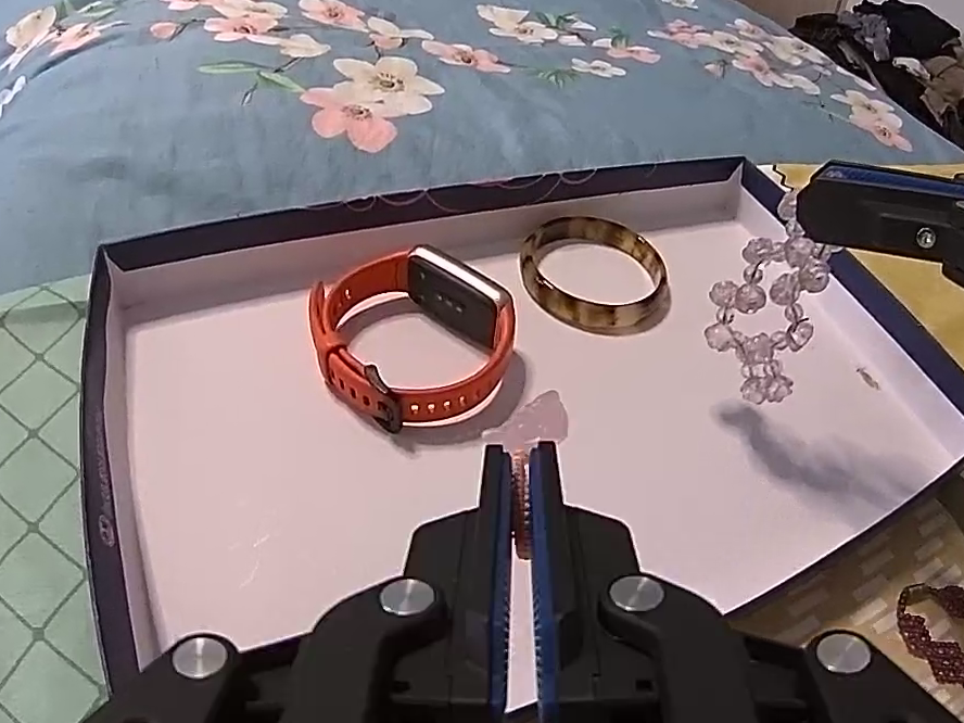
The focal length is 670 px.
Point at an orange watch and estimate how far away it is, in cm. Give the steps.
Pixel: (449, 292)
Edge pixels: (320, 363), (514, 312)
Size in pixels = √((514 - 320)² + (363 - 312)²) = 201 px
Real size ≈ 6.6 cm
Distance from the camera = focal length · real size / size in pixels = 670 · 6.6 / 201 = 22.0 cm
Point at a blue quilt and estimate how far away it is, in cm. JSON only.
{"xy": [93, 66], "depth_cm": 45.6}
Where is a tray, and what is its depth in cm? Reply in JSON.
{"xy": [244, 503], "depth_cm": 18.1}
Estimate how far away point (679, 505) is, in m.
0.203
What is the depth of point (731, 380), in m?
0.249
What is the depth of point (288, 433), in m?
0.202
